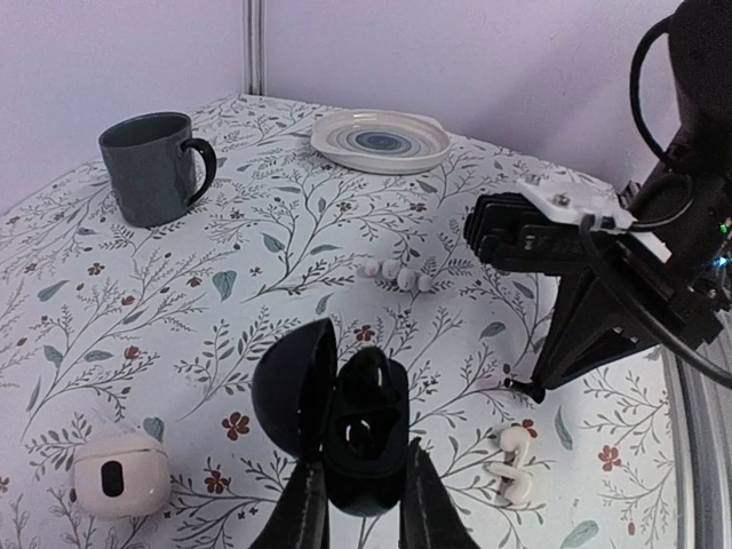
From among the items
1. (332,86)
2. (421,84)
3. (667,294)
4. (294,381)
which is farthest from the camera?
(332,86)

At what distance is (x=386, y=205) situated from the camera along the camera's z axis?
394 millimetres

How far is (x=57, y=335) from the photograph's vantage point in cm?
22.5

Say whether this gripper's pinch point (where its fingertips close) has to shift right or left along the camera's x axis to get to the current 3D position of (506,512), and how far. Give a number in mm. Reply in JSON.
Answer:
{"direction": "right", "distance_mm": 75}

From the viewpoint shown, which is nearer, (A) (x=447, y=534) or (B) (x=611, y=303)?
(A) (x=447, y=534)

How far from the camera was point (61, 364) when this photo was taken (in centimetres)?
20.9

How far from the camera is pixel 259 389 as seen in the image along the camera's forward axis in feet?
0.284

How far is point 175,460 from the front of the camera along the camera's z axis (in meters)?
0.177

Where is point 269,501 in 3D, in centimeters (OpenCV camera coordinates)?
(-4.7, 11.6, 16.8)

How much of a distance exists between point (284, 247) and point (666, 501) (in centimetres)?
34.6

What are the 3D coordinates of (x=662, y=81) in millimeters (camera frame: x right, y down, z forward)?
(473, -296, 438)

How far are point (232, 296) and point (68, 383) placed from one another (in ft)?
0.448

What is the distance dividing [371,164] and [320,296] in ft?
0.680

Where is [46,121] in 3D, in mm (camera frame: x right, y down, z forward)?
(-402, -188, 358)

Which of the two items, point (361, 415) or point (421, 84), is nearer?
point (361, 415)

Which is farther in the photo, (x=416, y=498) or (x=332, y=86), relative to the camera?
(x=332, y=86)

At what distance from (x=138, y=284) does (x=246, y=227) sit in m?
0.112

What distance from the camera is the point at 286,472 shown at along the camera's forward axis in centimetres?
18.2

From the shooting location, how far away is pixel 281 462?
0.186 metres

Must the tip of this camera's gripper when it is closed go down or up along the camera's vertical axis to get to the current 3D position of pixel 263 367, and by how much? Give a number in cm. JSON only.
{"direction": "up", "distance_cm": 2.8}

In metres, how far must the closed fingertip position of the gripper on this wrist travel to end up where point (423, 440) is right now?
0.122

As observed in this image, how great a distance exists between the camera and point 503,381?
0.777 ft

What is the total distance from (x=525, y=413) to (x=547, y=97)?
1.687 feet

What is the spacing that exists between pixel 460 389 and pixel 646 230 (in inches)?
5.64

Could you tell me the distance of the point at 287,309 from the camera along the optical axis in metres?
0.272

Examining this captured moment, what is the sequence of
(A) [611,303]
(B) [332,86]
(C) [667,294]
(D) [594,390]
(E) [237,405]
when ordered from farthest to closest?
(B) [332,86] > (D) [594,390] > (E) [237,405] > (A) [611,303] > (C) [667,294]

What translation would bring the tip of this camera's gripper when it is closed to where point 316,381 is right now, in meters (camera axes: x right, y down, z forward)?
(-0.012, -0.025, -0.002)
